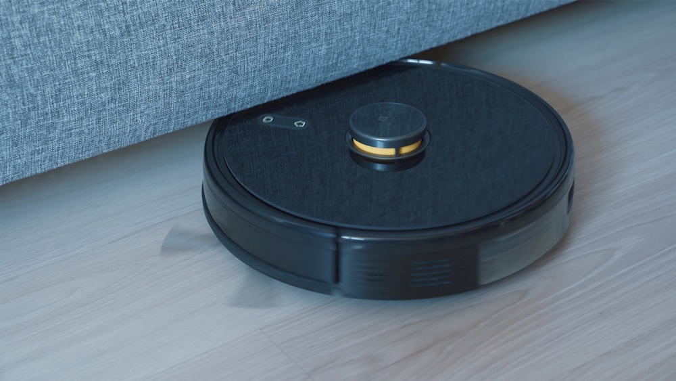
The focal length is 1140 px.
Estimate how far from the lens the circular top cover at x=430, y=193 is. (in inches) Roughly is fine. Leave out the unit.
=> 41
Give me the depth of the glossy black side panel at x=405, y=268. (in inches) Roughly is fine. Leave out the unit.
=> 39
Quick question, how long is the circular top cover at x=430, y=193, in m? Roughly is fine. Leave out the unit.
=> 0.33
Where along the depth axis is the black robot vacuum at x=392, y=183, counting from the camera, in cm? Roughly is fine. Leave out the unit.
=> 105
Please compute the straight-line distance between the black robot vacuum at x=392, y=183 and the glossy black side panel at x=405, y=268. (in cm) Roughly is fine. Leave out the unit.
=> 9
